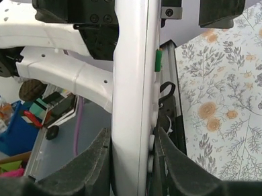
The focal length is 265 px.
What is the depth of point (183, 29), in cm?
72.7
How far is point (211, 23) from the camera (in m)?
0.157
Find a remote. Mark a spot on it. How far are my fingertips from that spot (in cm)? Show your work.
Where the fingertips would meet: pixel (133, 132), depth: about 14.9 cm
Remote: pixel (135, 68), depth: about 10.4 cm
Ahead = object depth - fingertip depth = 10.4 - 14.9 = -4.5 cm
Right of the fingertips: about 0.1 cm
Down from the fingertips: about -3.1 cm
Total distance = sqrt(ahead^2 + right^2 + down^2) = sqrt((-4.5)^2 + 0.1^2 + (-3.1)^2) = 5.5 cm
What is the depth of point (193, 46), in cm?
68.9
